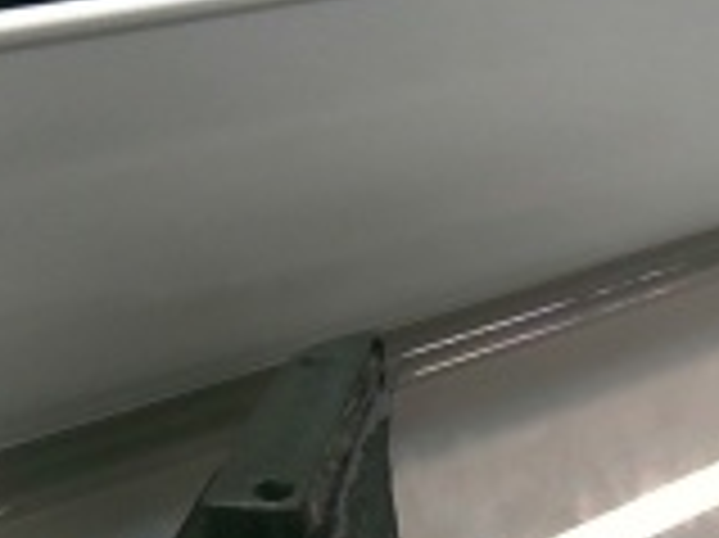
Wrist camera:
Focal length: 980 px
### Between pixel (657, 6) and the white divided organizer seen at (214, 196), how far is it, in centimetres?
approx. 6.1 centimetres

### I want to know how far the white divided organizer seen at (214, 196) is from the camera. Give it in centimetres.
approx. 12.2 centimetres

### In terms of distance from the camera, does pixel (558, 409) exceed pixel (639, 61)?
yes

